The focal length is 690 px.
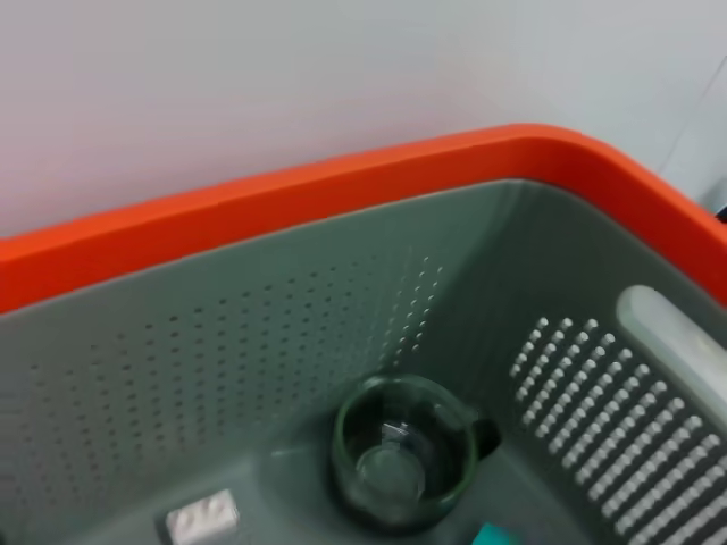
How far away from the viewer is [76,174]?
239mm

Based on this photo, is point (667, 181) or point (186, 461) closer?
point (186, 461)

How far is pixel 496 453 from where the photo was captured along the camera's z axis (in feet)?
1.316

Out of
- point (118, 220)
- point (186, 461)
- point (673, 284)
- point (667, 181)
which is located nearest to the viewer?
point (118, 220)

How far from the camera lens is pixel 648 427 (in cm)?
32.0

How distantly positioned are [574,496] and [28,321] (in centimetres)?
28.8

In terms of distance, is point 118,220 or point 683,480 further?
point 683,480

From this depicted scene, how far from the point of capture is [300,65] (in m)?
0.248

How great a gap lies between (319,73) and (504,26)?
0.082 metres

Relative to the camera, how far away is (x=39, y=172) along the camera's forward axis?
0.231 m

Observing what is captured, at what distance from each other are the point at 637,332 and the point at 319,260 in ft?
0.480

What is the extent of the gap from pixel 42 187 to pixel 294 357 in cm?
14.0

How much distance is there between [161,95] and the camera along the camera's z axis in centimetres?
23.1

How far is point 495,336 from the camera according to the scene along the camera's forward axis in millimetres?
372

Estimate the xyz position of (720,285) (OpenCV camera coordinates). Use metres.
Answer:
(0.140, 0.003, 0.268)

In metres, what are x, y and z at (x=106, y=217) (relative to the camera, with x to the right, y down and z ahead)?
(-0.080, -0.019, 0.224)

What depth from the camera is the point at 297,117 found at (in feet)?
0.869

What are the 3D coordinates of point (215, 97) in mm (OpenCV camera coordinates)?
(-49, -63, 241)

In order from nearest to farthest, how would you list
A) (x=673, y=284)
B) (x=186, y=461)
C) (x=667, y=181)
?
(x=673, y=284) < (x=186, y=461) < (x=667, y=181)

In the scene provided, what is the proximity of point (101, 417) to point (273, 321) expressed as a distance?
0.079 meters

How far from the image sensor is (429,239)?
0.315m

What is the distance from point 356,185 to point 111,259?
93mm

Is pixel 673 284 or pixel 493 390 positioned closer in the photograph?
pixel 673 284
